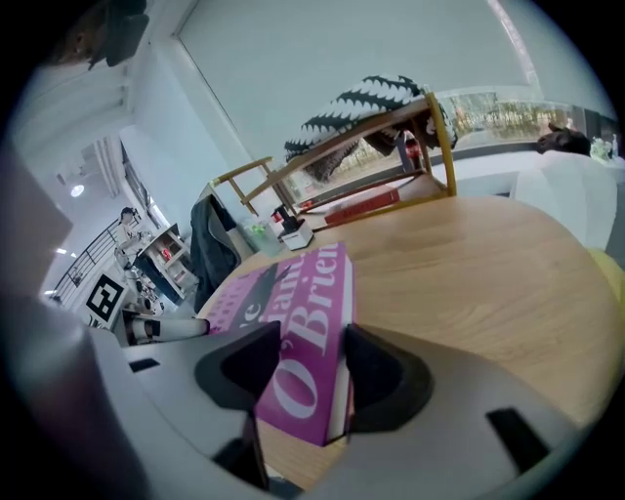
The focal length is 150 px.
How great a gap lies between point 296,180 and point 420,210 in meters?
1.14

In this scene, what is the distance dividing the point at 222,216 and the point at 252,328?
0.94m

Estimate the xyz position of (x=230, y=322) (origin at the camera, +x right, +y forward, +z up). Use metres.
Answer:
(-0.092, 0.137, -0.078)

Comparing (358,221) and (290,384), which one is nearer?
(290,384)

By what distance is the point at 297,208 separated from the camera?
1128 millimetres

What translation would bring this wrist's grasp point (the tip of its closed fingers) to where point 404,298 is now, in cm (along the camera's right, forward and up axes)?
(12.2, 6.3, -0.9)

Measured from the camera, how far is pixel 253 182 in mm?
921

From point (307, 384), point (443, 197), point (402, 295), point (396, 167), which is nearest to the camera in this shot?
point (307, 384)

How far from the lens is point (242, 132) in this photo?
78.8cm

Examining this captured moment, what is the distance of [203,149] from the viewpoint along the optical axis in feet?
2.44

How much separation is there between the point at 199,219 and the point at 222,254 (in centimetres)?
23.7

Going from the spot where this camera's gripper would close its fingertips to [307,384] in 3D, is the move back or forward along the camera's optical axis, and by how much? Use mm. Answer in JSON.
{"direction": "back", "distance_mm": 35}

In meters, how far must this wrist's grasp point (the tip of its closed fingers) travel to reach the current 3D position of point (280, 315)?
0.02

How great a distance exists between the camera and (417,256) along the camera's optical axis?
207 mm

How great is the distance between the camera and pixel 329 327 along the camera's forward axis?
0.09 metres

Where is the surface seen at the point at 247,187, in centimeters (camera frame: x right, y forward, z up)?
(-45.7, 88.6, 42.0)

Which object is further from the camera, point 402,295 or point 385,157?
point 385,157

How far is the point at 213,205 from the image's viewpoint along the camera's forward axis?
2.323ft

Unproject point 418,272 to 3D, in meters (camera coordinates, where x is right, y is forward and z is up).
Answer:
(0.147, 0.185, -0.032)

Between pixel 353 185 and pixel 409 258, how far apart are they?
819mm

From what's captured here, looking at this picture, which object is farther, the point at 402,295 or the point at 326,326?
the point at 402,295

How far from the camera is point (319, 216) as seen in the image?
2.223 ft

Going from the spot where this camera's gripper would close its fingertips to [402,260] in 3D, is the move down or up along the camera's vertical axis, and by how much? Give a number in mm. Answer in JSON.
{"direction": "up", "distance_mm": 38}

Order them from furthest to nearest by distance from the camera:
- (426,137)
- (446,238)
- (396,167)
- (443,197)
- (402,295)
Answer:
(396,167) → (426,137) → (443,197) → (446,238) → (402,295)

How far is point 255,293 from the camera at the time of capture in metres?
0.15

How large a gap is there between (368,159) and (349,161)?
0.433 ft

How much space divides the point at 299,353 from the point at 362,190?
2.184 ft
